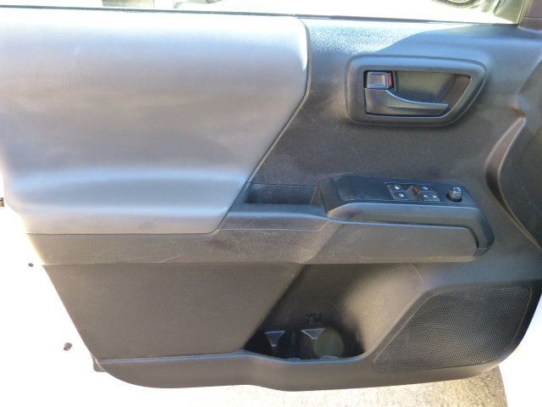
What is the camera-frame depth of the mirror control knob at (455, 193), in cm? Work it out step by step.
Edges: (455, 185), (455, 201)
Physical size across the line of sight ~ 2.4 cm
Size in the image = 201 - 185 = 16 px
Focal length ~ 390 px
Distance from the camera = focal length * physical size / size in the image = 390 * 2.4 / 16 = 58.5 cm
